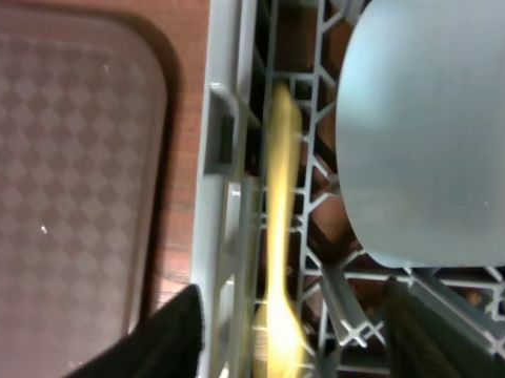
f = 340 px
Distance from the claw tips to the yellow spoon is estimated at 4.6in.
